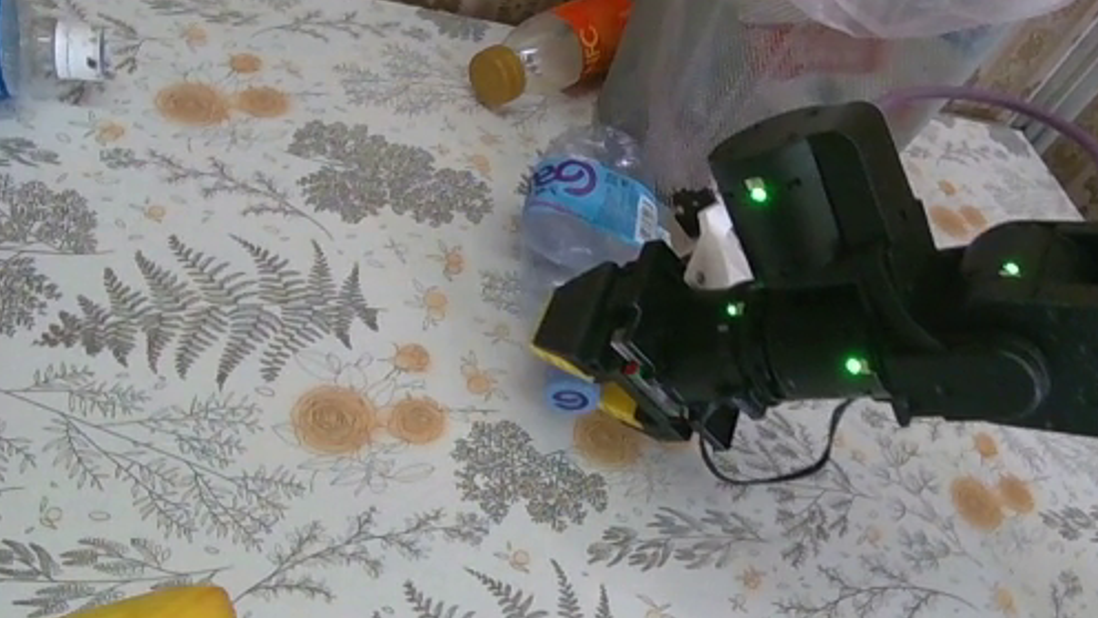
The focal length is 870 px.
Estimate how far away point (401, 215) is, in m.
0.537
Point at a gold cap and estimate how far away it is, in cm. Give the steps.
Pixel: (494, 71)
Edges: (484, 49), (510, 100)
Apparent span = sqrt((510 - 484)^2 + (100 - 49)^2) = 57 px
Actual span ≈ 3.9 cm
Depth = focal length * actual span / apparent span = 870 * 3.9 / 57 = 59.5 cm
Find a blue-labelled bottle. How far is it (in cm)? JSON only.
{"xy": [3, 49], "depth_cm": 44.3}
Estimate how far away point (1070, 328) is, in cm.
29.9
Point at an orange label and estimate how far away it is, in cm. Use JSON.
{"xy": [596, 16], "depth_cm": 65.9}
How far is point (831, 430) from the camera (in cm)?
55.9
